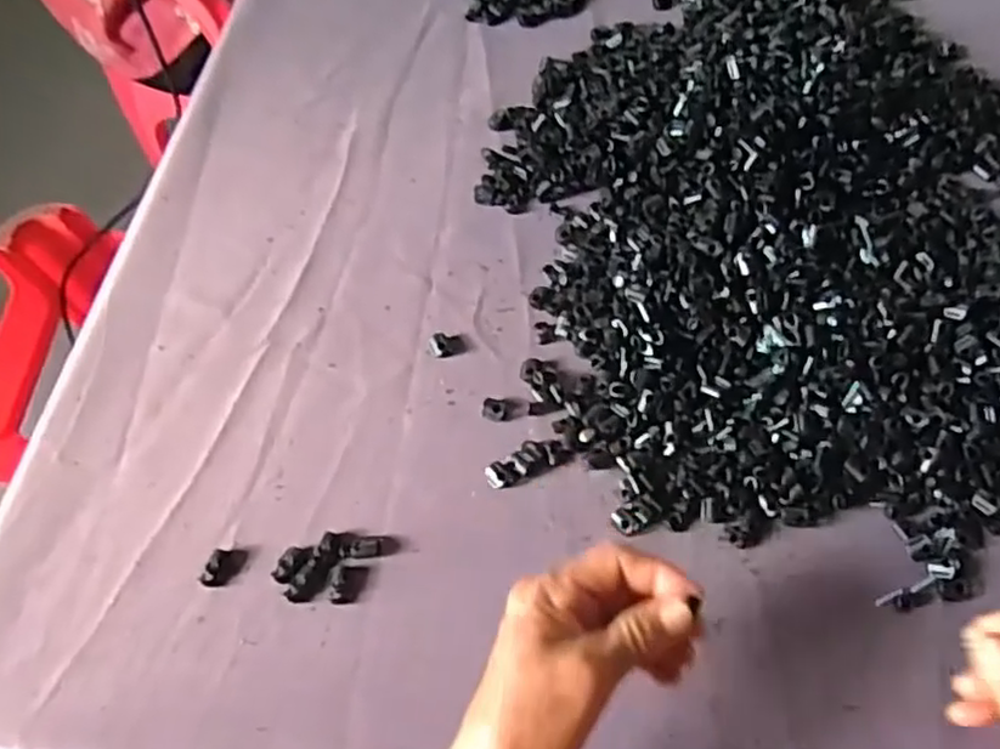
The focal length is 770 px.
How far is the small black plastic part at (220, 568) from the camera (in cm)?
43.0
